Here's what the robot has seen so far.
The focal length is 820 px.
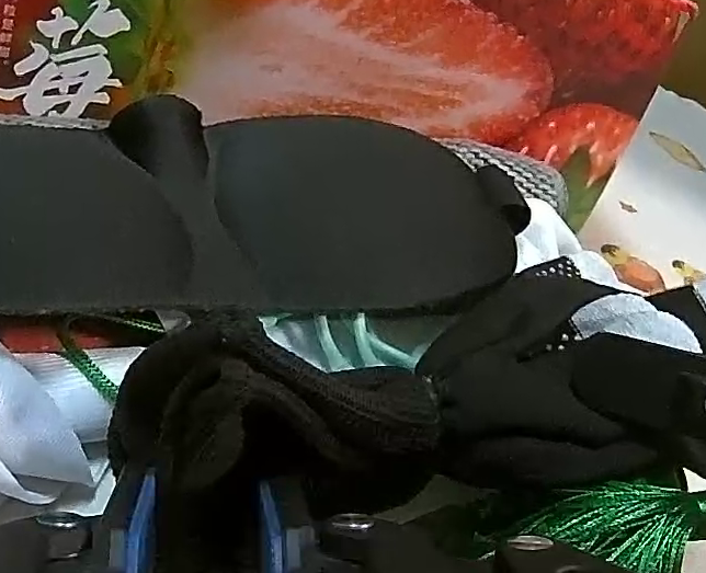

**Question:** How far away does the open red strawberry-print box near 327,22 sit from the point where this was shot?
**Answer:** 10.2 inches.

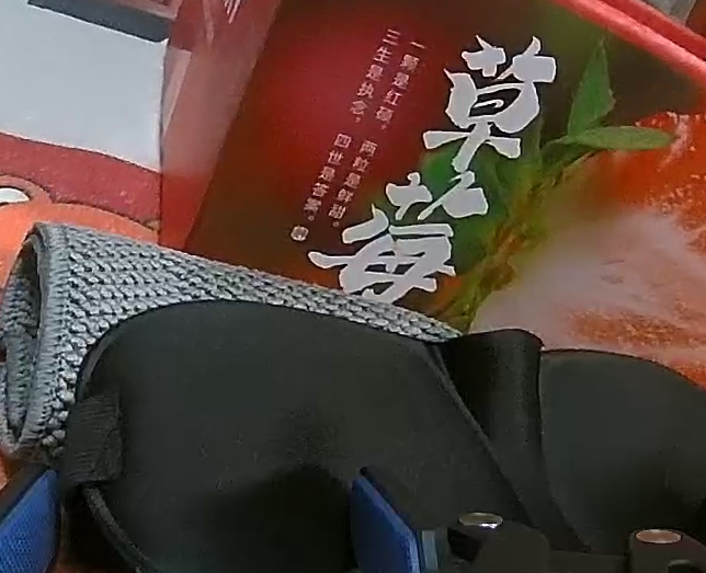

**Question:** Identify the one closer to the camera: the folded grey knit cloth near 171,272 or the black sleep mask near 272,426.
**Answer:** The black sleep mask.

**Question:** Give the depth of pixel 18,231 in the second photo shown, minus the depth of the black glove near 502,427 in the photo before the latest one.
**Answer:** 2.1 inches.

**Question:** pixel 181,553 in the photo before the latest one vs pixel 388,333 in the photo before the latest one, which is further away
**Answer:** Pixel 388,333 in the photo before the latest one.

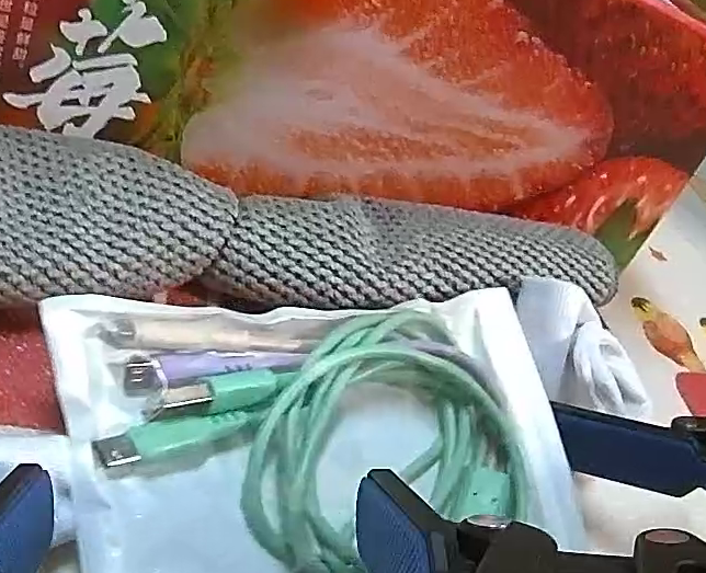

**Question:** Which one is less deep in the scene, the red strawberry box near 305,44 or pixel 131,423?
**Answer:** Pixel 131,423.

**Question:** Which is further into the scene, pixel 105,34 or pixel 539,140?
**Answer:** Pixel 539,140.

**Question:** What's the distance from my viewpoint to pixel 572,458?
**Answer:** 8.9 inches.

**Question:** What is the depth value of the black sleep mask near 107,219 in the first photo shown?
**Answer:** 8.0 inches.

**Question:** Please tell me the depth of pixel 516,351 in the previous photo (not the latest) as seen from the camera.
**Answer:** 7.6 inches.

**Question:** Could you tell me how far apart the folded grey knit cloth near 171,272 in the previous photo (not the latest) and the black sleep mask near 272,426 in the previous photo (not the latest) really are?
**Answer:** 2.0 inches.

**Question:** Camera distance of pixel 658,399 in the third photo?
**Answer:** 12.1 inches.

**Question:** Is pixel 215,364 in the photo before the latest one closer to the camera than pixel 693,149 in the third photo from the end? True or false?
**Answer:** True.

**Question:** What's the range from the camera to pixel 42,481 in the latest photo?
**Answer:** 4.7 inches.

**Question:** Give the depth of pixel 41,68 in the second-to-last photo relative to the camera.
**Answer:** 12.4 inches.

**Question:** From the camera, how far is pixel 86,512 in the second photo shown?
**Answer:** 5.4 inches.

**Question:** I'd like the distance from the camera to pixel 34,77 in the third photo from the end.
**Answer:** 9.4 inches.

